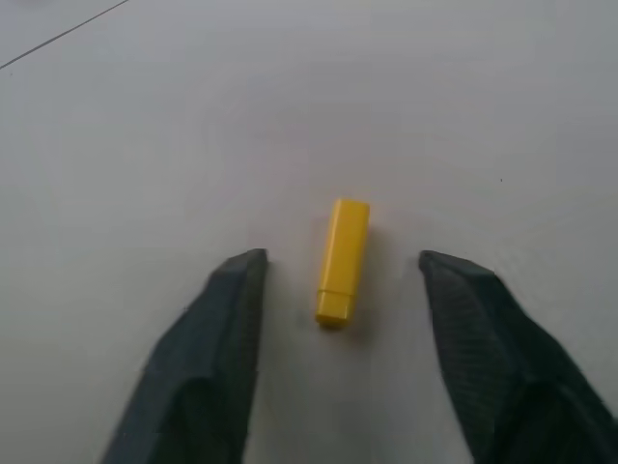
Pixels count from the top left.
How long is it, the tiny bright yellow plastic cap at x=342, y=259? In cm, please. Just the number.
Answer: 3
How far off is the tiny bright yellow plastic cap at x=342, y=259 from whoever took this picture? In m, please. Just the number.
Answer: 0.10
